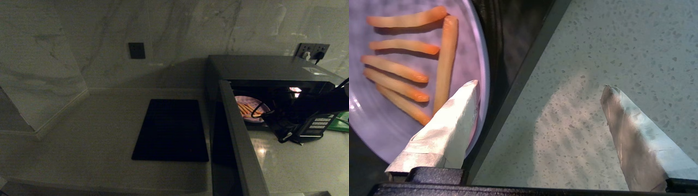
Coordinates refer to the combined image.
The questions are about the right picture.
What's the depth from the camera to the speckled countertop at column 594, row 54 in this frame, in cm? Roughly 15.9 cm
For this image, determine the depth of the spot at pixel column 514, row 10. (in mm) Roughly 120 mm
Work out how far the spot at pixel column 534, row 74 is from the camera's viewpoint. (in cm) Roughly 18.9 cm
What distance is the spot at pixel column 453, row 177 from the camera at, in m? Roughly 0.061 m
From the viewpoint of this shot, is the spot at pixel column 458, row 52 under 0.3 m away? Yes
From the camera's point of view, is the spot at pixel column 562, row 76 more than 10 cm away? Yes
